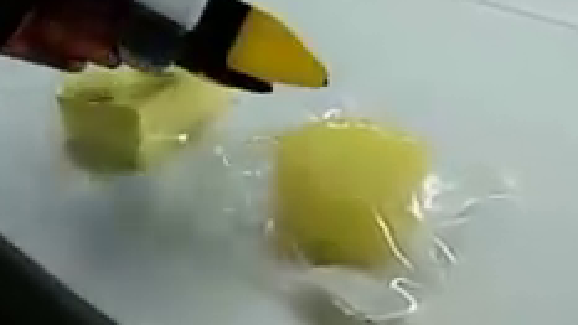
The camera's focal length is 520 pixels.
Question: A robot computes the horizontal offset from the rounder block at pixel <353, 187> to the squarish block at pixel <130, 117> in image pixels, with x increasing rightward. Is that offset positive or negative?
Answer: negative

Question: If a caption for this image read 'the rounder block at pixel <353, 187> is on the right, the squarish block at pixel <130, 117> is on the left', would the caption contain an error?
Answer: no

